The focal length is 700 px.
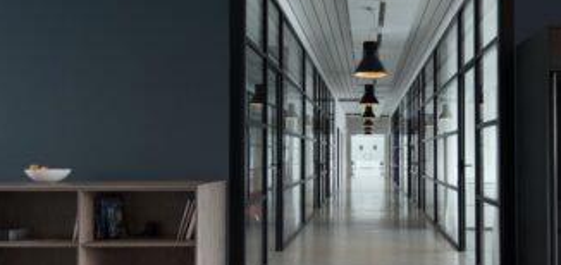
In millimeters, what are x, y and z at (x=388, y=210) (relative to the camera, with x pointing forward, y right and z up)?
(14880, 2319, -1683)

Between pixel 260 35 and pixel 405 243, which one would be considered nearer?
pixel 260 35

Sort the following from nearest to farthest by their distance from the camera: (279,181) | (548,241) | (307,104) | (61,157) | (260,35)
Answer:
(548,241) < (61,157) < (260,35) < (279,181) < (307,104)

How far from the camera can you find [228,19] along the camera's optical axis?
235 inches

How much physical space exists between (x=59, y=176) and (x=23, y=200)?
611 mm

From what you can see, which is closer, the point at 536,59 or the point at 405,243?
the point at 536,59

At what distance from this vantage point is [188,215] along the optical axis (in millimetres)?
5304

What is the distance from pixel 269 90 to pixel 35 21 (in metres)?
2.50

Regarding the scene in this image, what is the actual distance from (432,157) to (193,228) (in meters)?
7.35

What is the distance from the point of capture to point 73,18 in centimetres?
603

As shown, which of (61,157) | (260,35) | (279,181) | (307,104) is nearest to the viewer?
(61,157)

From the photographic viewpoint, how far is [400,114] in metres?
21.2

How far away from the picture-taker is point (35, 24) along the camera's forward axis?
6042 mm

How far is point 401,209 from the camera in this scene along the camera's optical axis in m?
15.4

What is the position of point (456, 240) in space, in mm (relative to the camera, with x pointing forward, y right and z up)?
(8990, 2316, -1409)

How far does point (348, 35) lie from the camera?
38.8 ft

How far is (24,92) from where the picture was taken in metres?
6.00

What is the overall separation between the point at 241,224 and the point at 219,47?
59.0 inches

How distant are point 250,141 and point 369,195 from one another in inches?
591

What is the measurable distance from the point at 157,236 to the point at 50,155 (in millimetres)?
1155

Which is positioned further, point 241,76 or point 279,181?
point 279,181

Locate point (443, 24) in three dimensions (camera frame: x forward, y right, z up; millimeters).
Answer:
(10110, 2355, 1547)

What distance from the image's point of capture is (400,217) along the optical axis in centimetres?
1321
